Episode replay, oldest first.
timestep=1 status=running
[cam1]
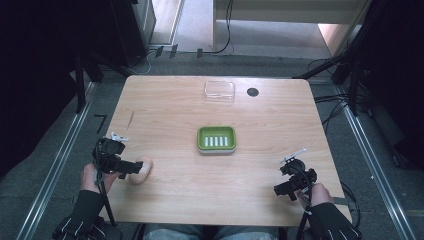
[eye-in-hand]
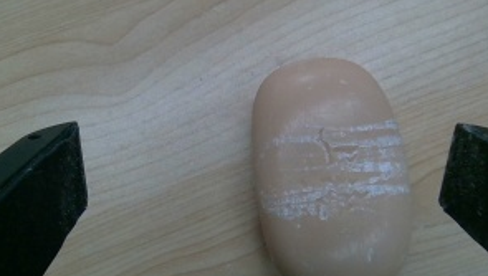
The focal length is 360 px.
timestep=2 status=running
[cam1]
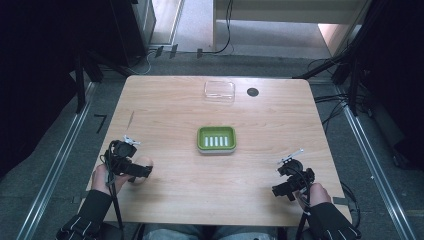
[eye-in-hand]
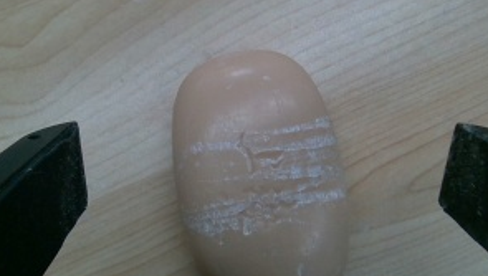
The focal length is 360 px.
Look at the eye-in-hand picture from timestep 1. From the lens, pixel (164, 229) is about 156 mm away.
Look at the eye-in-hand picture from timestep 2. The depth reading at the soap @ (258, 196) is 116 mm.
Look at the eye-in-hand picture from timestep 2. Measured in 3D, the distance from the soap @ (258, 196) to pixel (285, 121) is 26 mm.
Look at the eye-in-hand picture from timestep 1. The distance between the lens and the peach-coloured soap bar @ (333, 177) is 131 mm.
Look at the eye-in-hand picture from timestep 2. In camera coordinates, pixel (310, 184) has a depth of 118 mm.
